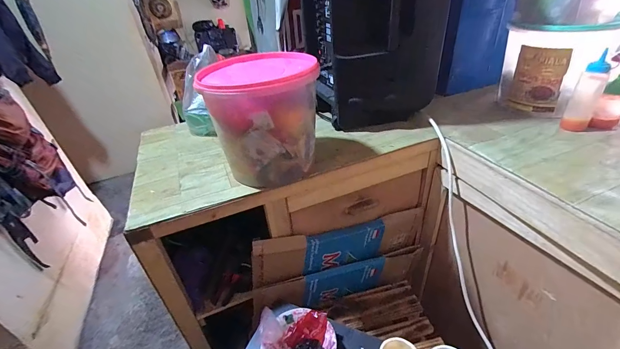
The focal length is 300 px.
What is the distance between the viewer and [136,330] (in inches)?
62.24

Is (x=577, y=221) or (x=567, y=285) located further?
(x=567, y=285)

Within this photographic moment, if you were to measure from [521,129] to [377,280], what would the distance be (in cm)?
59.0

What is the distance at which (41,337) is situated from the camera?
1.379m

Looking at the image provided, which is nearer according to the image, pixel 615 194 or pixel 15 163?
pixel 615 194

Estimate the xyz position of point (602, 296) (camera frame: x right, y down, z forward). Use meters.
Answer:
(0.553, 0.231, 0.561)

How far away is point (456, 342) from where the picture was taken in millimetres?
848

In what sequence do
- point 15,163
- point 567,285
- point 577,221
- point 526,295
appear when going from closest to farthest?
1. point 577,221
2. point 567,285
3. point 526,295
4. point 15,163

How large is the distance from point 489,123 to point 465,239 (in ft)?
1.113

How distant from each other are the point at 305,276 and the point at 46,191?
1.503 meters

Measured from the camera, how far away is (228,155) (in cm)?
68.1

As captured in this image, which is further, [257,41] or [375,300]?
[257,41]

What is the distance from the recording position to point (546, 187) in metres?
0.595

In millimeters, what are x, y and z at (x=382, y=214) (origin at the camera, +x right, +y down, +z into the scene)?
(212, 116, 864)

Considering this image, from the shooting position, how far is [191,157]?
83.2 centimetres

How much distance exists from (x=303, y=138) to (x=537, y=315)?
690mm

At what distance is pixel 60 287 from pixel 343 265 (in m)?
1.669

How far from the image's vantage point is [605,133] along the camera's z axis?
745 millimetres

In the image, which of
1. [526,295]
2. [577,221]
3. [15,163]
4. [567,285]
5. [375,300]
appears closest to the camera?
[577,221]

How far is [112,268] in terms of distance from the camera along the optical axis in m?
2.016

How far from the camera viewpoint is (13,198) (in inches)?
53.21

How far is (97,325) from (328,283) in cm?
155.6

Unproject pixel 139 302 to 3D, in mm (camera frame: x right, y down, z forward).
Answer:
(-984, 739, 1708)
